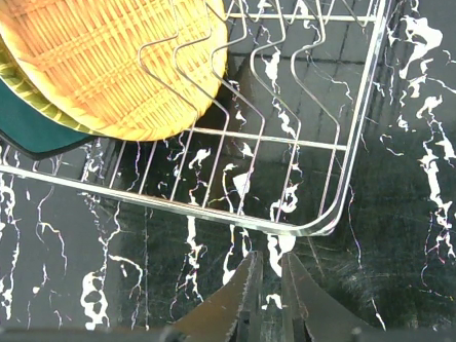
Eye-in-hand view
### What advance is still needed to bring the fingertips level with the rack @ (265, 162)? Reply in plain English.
The remaining forward travel before the fingers are even with the rack @ (265, 162) is 161 mm.

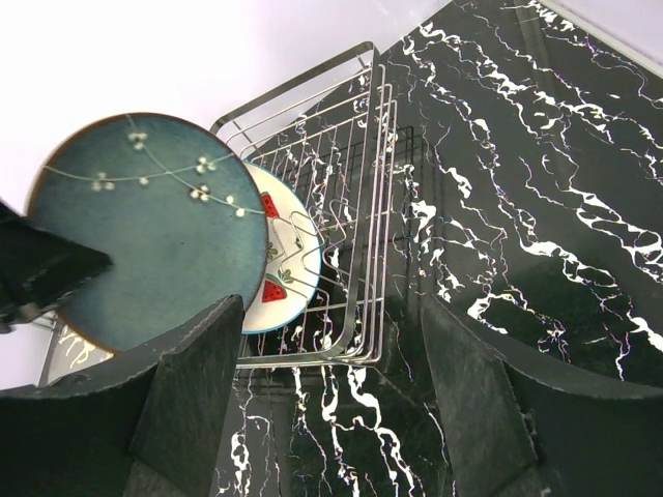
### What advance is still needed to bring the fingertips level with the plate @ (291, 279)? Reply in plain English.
The remaining forward travel before the fingers are even with the plate @ (291, 279) is 207 mm.

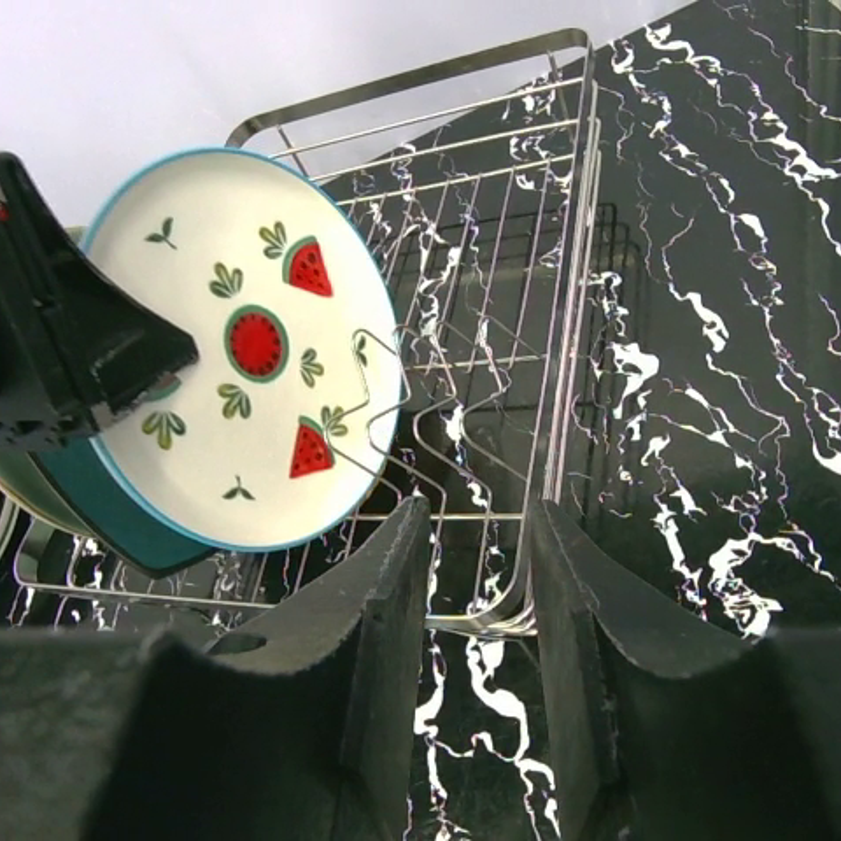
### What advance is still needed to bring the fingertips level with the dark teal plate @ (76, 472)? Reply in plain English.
The remaining forward travel before the fingers are even with the dark teal plate @ (76, 472) is 136 mm.

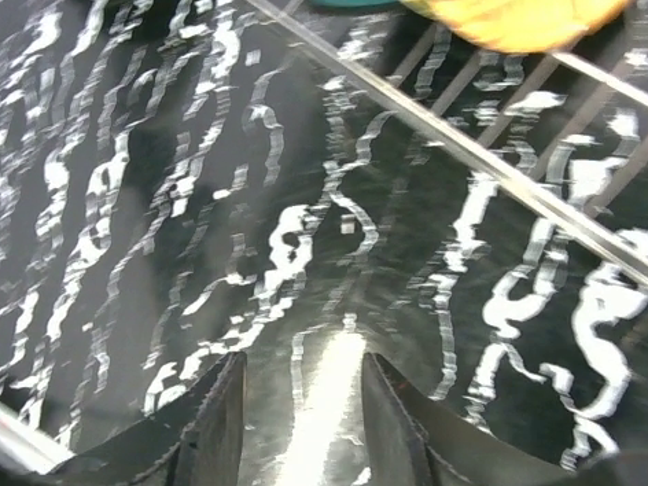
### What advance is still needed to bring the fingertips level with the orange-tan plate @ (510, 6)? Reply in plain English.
The remaining forward travel before the fingers are even with the orange-tan plate @ (510, 6) is 157 mm.

